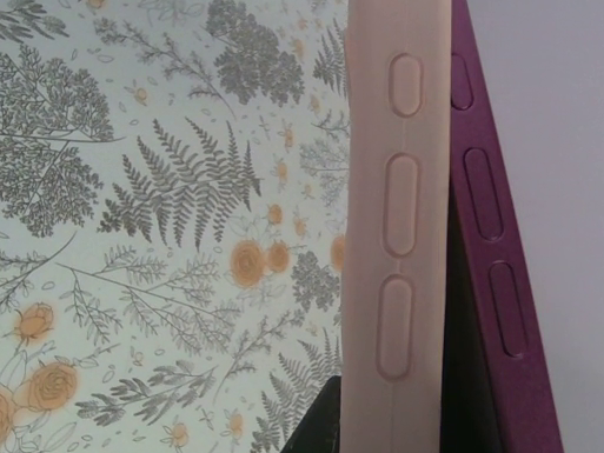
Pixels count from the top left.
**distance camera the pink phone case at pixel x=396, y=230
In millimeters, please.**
58

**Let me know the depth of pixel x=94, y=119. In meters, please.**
0.344

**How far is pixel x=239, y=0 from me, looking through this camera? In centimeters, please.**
45.3

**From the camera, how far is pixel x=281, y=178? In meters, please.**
0.491

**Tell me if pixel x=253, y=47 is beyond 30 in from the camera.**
No.

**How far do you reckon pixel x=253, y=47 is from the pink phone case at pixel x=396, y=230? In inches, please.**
17.4

